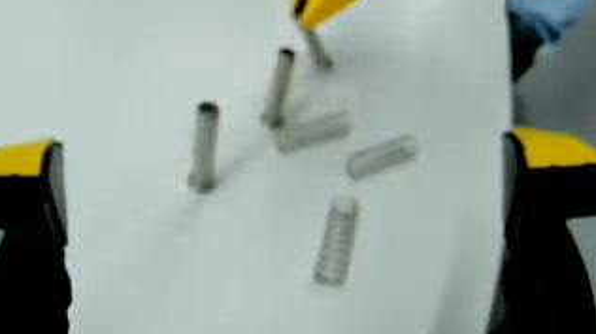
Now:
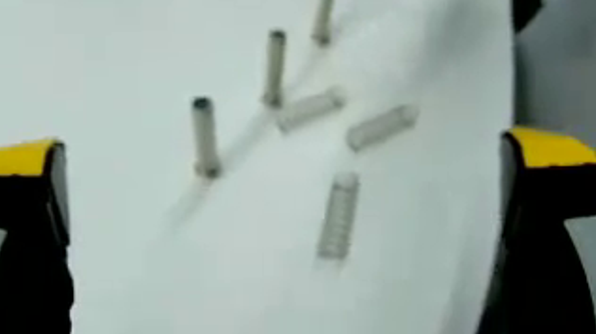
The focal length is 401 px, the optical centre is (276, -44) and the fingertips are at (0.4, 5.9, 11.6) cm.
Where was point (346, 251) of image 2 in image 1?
[344, 275]
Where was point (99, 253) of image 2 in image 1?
[96, 256]
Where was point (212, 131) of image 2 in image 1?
[214, 140]
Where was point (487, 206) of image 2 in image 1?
[488, 234]
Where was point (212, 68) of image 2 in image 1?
[209, 81]
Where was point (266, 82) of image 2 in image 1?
[270, 99]
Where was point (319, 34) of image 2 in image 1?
[323, 61]
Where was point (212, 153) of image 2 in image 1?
[210, 165]
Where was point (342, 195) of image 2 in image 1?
[340, 220]
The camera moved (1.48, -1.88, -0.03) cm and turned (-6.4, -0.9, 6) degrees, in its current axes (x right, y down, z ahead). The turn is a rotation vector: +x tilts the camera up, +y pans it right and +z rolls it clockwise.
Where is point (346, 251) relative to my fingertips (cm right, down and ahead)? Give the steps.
In image 1: (344, 275)
Lens distortion: too large to triangulate
Depth ≈ 16.6 cm
Right of the camera ≈ 3.7 cm
Down from the camera ≈ 15.4 cm
Offset = (right, down, depth) − fingertips = (3.7, 15.4, 16.6) − (0.4, 5.9, 11.6) = (3.3, 9.5, 5.0) cm
Between the fingers? no
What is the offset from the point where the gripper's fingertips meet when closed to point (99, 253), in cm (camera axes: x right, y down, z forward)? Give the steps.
In image 1: (96, 256)
Lens distortion: noticeable, but triangulation still works here
Corrected for the turn = (96, 256) rotated by (6.4, 0.9, -6) degrees = (144, 205)
Parallax in y = 205 − 253 = -48 px
Pixels from centre = 205 − (-44) = 249 px
Depth = (focal length × move down − pixels from centre × move ahead) ÷ parallax = (401 × (-1.88) − 249 × (-0.03)) ÷ (-48) = (-753.88 − (-7.47)) ÷ (-48) = -746.41 ÷ (-48) = 15.6 cm
Right of the camera ≈ -9.6 cm
Down from the camera ≈ 16.1 cm
Offset = (right, down, depth) − fingertips = (-9.6, 16.1, 15.6) − (0.4, 5.9, 11.6) = (-10.0, 10.2, 4.0) cm
Between the fingers? no
